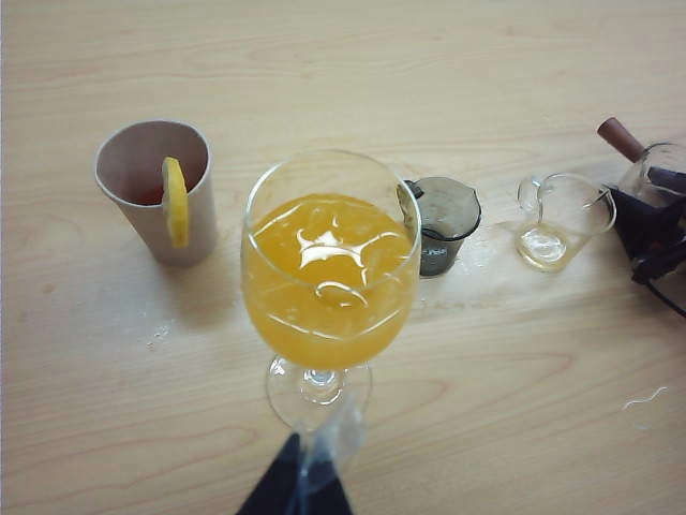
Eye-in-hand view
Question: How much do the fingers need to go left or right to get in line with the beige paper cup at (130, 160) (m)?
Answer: It comes to 0.149 m left.

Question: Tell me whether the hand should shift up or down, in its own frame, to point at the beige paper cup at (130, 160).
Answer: Move the gripper down.

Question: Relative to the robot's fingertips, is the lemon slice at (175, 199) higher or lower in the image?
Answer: The lemon slice at (175, 199) is higher in the image.

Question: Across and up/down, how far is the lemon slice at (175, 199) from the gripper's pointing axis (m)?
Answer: It's 0.091 m left and 0.023 m down in the gripper's frame.

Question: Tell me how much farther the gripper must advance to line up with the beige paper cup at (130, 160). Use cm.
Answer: About 26.8 cm.

